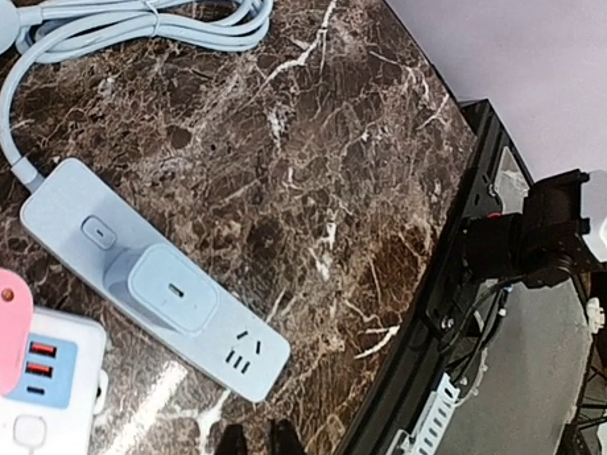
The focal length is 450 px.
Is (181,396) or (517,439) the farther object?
(517,439)

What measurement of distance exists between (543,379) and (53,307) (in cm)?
62.9

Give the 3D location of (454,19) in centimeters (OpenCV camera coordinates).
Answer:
(18.8, -24.5, 48.7)

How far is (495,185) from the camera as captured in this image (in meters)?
0.52

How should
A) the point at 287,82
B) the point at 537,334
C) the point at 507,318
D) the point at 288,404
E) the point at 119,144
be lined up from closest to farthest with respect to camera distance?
the point at 119,144
the point at 288,404
the point at 287,82
the point at 507,318
the point at 537,334

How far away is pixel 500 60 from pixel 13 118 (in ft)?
1.71

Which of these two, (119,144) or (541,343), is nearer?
(119,144)

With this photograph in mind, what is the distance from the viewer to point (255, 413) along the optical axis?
28.3cm

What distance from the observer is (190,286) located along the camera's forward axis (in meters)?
0.19

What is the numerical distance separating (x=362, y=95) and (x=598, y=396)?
3.63 metres

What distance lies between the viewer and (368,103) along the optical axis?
1.280 feet

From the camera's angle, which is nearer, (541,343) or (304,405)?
(304,405)

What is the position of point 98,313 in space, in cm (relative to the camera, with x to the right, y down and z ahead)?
(-11.1, 4.9, 22.8)

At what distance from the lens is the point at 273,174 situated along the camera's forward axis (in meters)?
0.31

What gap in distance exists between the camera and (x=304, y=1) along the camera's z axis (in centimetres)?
35.7

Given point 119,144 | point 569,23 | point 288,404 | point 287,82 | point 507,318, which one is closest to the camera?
point 119,144

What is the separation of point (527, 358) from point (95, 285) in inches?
21.43

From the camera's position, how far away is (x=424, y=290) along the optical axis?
0.41 metres

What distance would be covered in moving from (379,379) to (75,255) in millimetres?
261

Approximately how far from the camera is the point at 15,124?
20.6 cm

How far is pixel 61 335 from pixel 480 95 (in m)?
0.55

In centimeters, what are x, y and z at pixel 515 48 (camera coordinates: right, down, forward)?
(26.2, -21.0, 47.9)

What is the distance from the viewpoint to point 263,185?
1.009 feet
